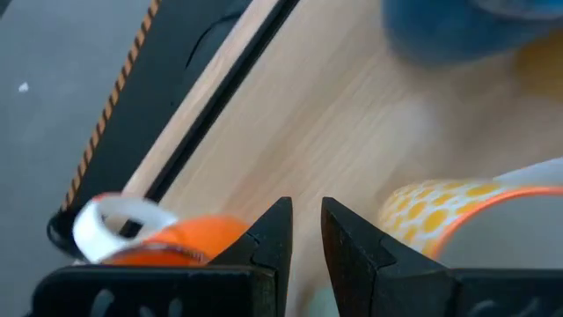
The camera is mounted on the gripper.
Question: does the gripper's pointing line pass within 2 inches of the blue mug
Answer: no

